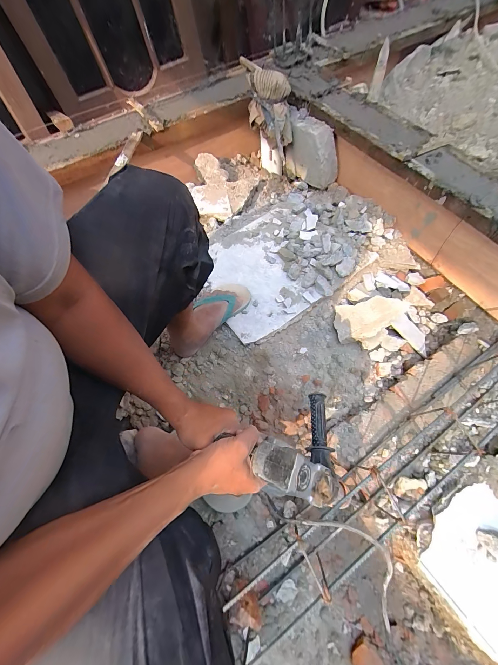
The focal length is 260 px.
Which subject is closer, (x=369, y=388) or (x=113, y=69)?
(x=369, y=388)

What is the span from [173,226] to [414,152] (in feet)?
2.81

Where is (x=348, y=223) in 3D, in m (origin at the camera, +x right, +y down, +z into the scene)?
(0.356, -0.391, 0.951)

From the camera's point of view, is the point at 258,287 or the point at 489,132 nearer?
the point at 258,287

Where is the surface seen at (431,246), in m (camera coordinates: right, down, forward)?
(0.628, -0.295, 0.910)

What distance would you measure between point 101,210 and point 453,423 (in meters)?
0.91

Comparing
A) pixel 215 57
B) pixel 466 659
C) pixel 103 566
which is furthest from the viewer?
pixel 215 57

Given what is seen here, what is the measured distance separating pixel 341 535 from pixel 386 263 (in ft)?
2.75

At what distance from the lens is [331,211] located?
1.01 meters

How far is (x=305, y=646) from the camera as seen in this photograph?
1.790 feet

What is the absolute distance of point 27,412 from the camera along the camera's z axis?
23.4cm

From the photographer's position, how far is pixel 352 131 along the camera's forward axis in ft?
3.02

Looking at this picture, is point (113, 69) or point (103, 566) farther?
point (113, 69)

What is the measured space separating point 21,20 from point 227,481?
154.8 cm

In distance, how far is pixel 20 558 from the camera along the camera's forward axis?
0.25 meters

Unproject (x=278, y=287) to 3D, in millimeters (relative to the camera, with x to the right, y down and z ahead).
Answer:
(94, -144, 852)

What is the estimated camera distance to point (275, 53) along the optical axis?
3.569ft

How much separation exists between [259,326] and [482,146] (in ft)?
3.77

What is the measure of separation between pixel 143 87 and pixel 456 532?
1.85 m

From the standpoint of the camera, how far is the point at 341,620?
58.6 cm

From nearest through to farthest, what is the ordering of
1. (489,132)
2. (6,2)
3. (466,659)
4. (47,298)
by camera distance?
(47,298)
(466,659)
(6,2)
(489,132)

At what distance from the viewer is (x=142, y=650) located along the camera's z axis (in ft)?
0.83

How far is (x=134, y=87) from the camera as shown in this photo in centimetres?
116.2
